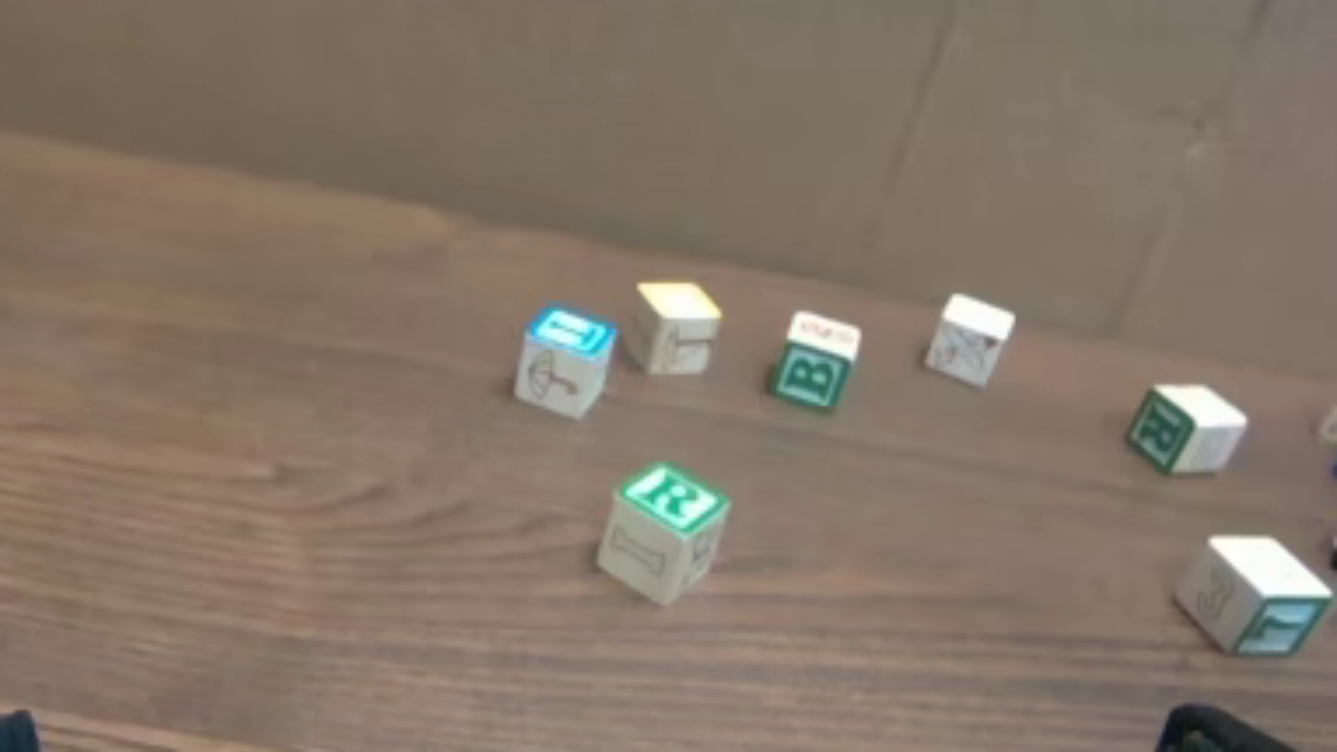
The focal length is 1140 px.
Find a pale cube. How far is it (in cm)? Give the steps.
Pixel: (1251, 592)
Opposite edges: (1205, 548), (1299, 642)
Span in pixels = √((1299 - 1205)² + (642 - 548)²) = 133 px
Actual span ≈ 4.4 cm
Depth = focal length · actual span / span in pixels = 1140 · 4.4 / 133 = 37.7 cm
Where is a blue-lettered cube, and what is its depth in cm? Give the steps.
Pixel: (565, 341)
Opposite edges: (549, 406), (580, 313)
Span in pixels = √((580 - 549)² + (406 - 313)²) = 98 px
Actual span ≈ 3.9 cm
Depth = focal length · actual span / span in pixels = 1140 · 3.9 / 98 = 45.4 cm
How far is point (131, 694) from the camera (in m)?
0.304
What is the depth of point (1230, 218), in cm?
59.0
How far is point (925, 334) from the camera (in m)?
0.586
